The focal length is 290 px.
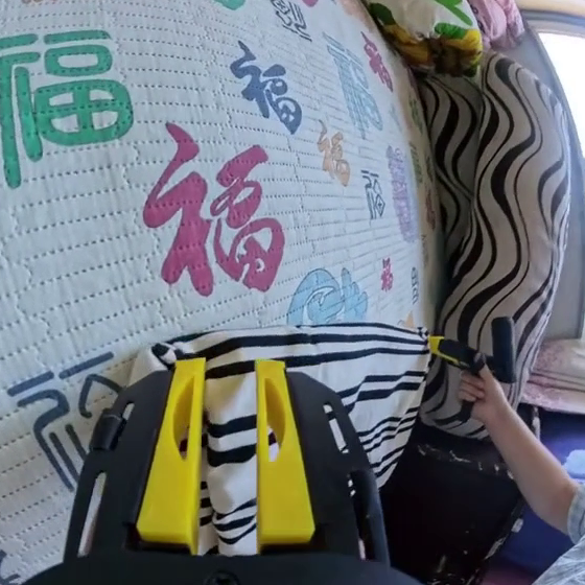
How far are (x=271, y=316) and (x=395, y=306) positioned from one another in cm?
28.6

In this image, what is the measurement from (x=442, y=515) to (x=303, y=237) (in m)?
0.862

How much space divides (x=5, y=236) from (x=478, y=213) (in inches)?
32.01

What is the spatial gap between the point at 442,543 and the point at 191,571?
101.0 cm

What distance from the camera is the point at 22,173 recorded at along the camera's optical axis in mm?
98

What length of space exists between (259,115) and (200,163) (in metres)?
0.078

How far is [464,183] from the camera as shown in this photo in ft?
2.509

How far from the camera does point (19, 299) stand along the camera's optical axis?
9.7 centimetres

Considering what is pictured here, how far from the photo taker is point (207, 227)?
0.593ft

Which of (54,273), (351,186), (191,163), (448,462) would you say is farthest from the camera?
(448,462)

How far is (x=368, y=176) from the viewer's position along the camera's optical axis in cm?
37.1

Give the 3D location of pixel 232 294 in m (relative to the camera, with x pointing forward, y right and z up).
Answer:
(0.196, -0.040, -0.001)

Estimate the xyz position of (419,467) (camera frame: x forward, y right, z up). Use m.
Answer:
(0.677, 0.370, -0.449)

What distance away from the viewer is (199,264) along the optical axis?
0.578 ft

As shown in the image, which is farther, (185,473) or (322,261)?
(322,261)

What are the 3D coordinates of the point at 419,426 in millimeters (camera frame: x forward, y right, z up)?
(712, 360, -341)

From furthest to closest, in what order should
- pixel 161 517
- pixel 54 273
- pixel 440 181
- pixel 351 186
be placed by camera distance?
pixel 440 181, pixel 351 186, pixel 54 273, pixel 161 517

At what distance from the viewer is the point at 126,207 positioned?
14.1 cm

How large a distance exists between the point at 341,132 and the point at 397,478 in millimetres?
831

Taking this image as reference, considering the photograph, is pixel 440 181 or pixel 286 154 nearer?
pixel 286 154

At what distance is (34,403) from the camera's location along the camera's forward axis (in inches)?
3.81

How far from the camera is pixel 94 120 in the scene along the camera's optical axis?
12.5cm

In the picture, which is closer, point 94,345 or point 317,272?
point 94,345
